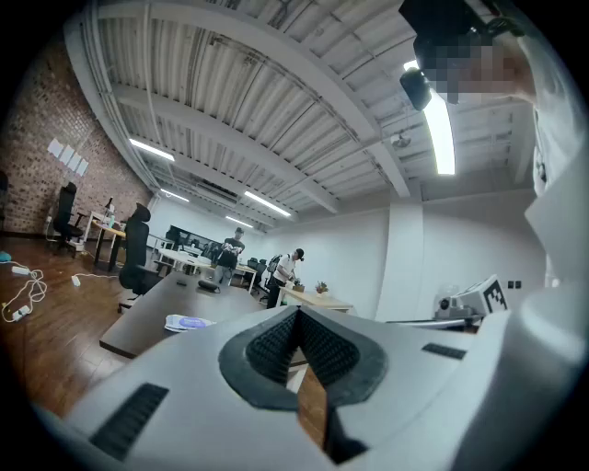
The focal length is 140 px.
**Between the point at (208, 217) and the point at (221, 118), which is further from where the shot was taken?**
the point at (208, 217)

**How far away does the point at (362, 131) sit from the point where this was shot?**
4.0 feet

**What's the camera's distance to the point at (385, 292)?**
5.8 feet

